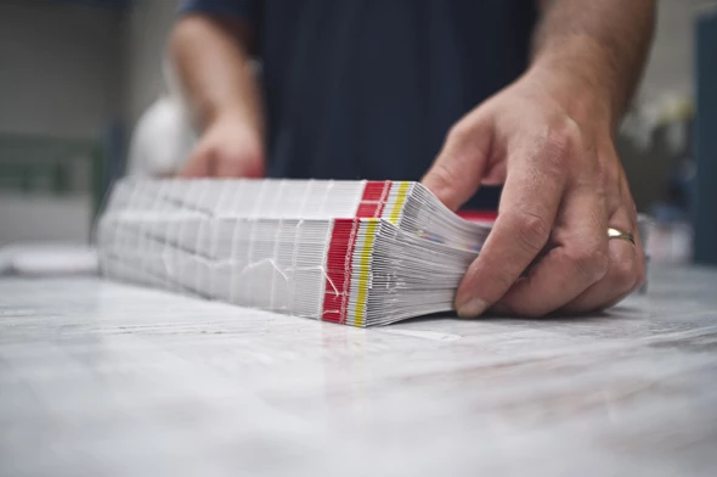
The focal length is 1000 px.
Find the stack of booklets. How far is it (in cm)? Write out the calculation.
Location: (293, 245)
Endpoints: (100, 230), (475, 256)
Apparent size = √((475 - 100)² + (256 - 230)²) = 376 px
Actual size ≈ 22.0 cm
Depth = focal length · actual size / apparent size = 1000 · 22.0 / 376 = 58.5 cm
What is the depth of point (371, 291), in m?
0.533
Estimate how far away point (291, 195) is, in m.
0.618
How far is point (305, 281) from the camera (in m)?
0.564
